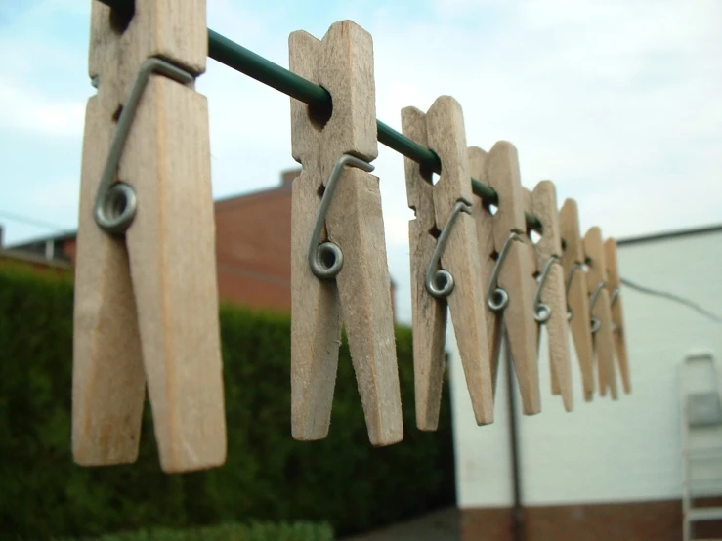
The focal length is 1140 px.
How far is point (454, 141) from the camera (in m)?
0.227
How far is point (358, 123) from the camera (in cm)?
18.8
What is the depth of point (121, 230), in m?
0.150
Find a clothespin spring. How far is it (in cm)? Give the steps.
Position in the image: (124, 193)
Endpoints: (103, 228), (155, 59)
Span in the image = √((155 - 103)² + (228 - 59)²) = 177 px
Real span ≈ 2.3 cm
Distance from the camera = focal length · real span / span in the image = 1140 · 2.3 / 177 = 14.8 cm
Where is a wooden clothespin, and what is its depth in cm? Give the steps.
Position in the image: (339, 240)
Endpoints: (333, 26), (371, 442)
Span in the image = √((371 - 333)² + (442 - 26)²) = 418 px
Real span ≈ 6.8 cm
Distance from the camera = focal length · real span / span in the image = 1140 · 6.8 / 418 = 18.5 cm
